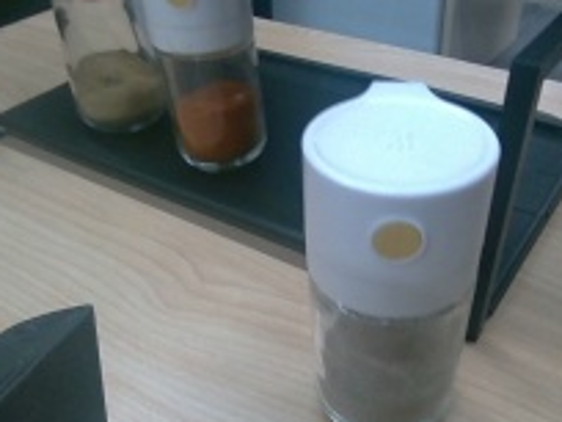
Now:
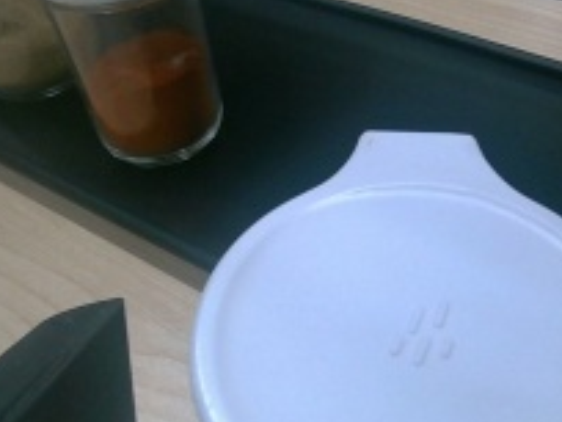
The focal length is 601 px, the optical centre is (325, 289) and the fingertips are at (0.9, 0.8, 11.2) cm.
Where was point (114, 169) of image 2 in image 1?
[185, 174]
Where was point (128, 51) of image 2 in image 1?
[207, 89]
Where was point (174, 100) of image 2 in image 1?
[236, 122]
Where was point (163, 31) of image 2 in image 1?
[231, 81]
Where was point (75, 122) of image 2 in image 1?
[156, 145]
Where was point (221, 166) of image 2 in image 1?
[262, 174]
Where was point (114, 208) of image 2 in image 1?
[190, 194]
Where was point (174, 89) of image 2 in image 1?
[236, 114]
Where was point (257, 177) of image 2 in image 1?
[290, 179]
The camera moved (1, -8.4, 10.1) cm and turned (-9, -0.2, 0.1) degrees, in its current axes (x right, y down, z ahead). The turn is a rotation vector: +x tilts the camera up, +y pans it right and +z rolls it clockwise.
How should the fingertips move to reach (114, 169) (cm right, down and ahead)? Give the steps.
Match in image 1: (185, 174)
Lens distortion: small
With the camera's turn undone = (185, 174) rotated by (9, 0.2, -0.1) degrees = (181, 73)
Shift in y = 73 − 169 = -96 px
Pixels from centre = 73 − 289 = -216 px
Depth = (focal length × move down − pixels from centre × move ahead) / shift = (601 × (-8.4) − (-216) × 10.1) / (-96) = (-5048.4 − (-2181.6)) / (-96) = -2866.8 / (-96) = 29.9 cm
Right of the camera = (x − centre x) × depth / focal length = (114 − 325) × 29.9 / 601 = -10.5 cm
Down from the camera = (y − centre y) × depth / focal length = (169 − 289) × 29.9 / 601 = -6.0 cm
From the fingertips = (right, down, depth) − fingertips = (-10.5, -6.0, 29.9) − (0.9, 0.8, 11.2) = (-11.4, -6.8, 18.7) cm
If I closed now, would that point be between the fingertips? no
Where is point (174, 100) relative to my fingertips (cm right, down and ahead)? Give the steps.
Match in image 1: (236, 122)
Lens distortion: small
With the camera's turn undone = (236, 122) rotated by (9, 0.2, -0.1) degrees = (233, 15)
Shift in y = 15 − 100 = -85 px
Pixels from centre = 15 − 289 = -274 px
Depth = (focal length × move down − pixels from centre × move ahead) / shift = (601 × (-8.4) − (-274) × 10.1) / (-85) = (-5048.4 − (-2767.4)) / (-85) = -2281 / (-85) = 26.8 cm
Right of the camera = (x − centre x) × depth / focal length = (174 − 325) × 26.8 / 601 = -6.7 cm
Down from the camera = (y − centre y) × depth / focal length = (100 − 289) × 26.8 / 601 = -8.4 cm
From the fingertips = (right, down, depth) − fingertips = (-6.7, -8.4, 26.8) − (0.9, 0.8, 11.2) = (-7.6, -9.2, 15.6) cm
If I closed now, would that point be between the fingertips? no
